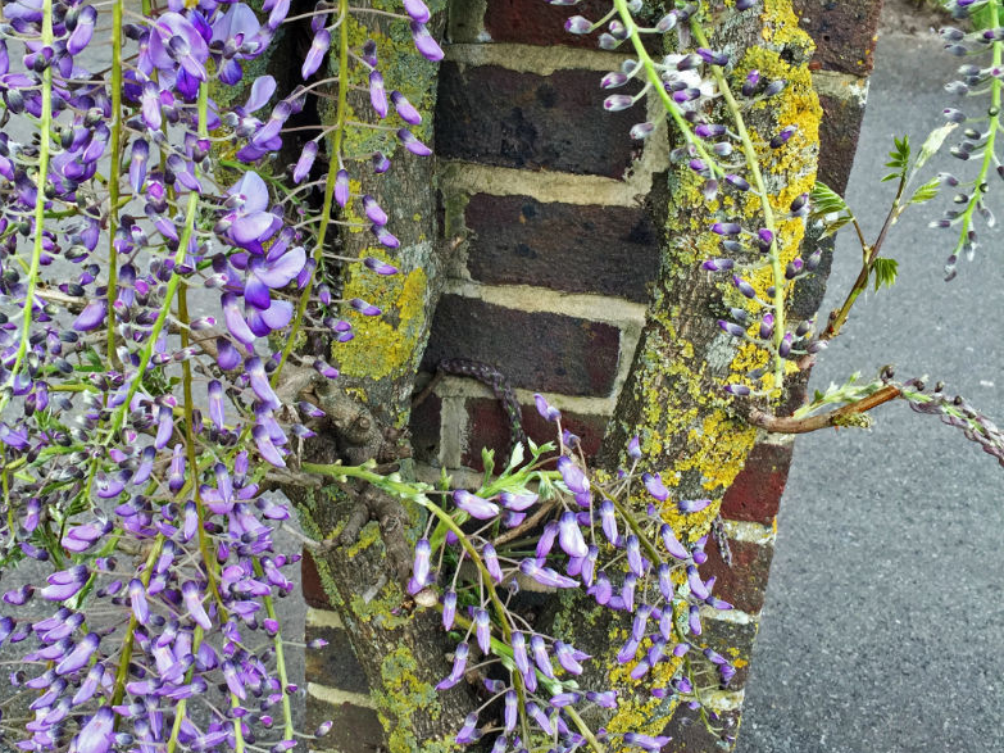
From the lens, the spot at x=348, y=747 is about 6.8 feet away.
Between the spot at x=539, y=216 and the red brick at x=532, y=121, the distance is 0.3 feet.
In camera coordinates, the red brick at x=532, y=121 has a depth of 5.4 feet.
